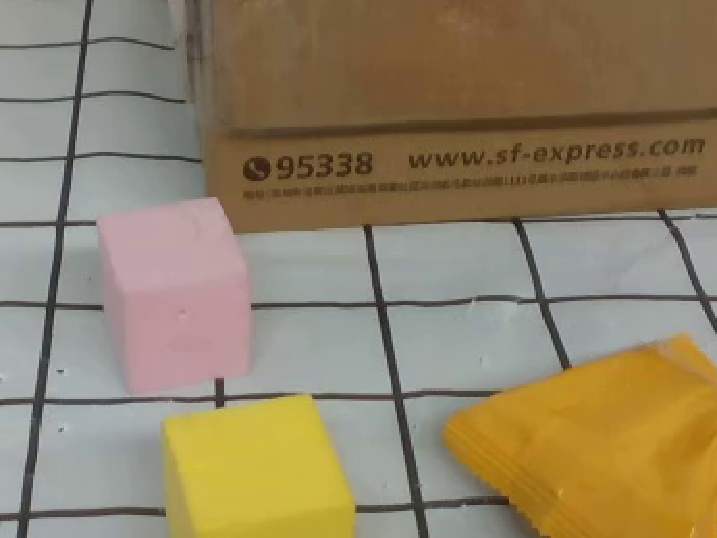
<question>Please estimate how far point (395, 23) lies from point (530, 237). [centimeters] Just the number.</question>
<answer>8.9</answer>
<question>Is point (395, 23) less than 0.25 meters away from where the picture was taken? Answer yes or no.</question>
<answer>no</answer>
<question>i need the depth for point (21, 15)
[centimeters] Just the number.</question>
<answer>50.3</answer>
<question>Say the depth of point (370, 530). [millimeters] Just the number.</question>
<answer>302</answer>
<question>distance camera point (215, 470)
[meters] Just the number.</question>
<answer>0.267</answer>
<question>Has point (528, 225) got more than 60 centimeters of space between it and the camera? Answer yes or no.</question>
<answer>no</answer>
